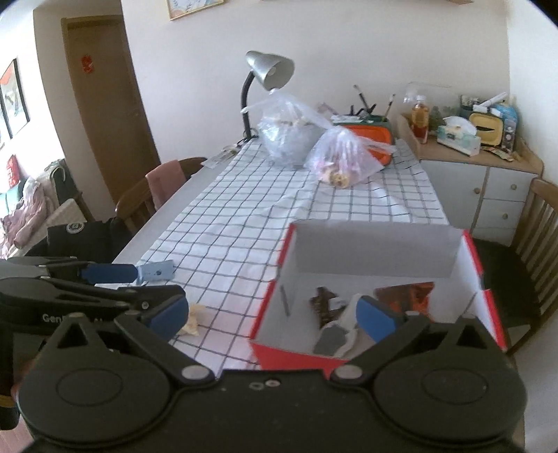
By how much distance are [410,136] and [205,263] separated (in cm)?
78.7

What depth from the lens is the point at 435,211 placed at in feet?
1.730

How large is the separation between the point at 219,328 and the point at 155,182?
2.493ft

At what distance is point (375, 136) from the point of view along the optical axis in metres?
0.642

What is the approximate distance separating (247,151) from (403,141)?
0.610 metres

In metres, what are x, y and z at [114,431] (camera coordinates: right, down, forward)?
(-0.031, 0.037, 0.032)

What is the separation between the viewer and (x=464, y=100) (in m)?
0.773

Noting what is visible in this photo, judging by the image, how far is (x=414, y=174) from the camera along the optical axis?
67.7 centimetres

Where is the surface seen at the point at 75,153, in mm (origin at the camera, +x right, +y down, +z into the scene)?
(-1647, -702, 1600)

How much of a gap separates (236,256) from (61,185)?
76.30 inches

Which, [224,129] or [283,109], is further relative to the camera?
[224,129]

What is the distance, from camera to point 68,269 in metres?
0.161

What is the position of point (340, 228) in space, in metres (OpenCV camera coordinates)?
(0.099, -0.014, 0.381)

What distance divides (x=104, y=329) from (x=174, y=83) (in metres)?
1.339

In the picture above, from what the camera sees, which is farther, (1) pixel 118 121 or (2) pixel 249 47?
(1) pixel 118 121

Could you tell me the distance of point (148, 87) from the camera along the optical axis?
1.086 metres

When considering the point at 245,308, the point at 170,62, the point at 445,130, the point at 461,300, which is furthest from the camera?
the point at 170,62

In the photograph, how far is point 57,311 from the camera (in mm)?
90

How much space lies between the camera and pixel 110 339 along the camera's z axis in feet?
0.224

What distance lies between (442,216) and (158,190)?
3.183 feet

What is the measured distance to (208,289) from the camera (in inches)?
17.92

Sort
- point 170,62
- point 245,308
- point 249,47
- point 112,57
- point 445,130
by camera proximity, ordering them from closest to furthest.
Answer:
point 245,308, point 445,130, point 249,47, point 170,62, point 112,57

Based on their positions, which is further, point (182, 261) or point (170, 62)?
point (170, 62)
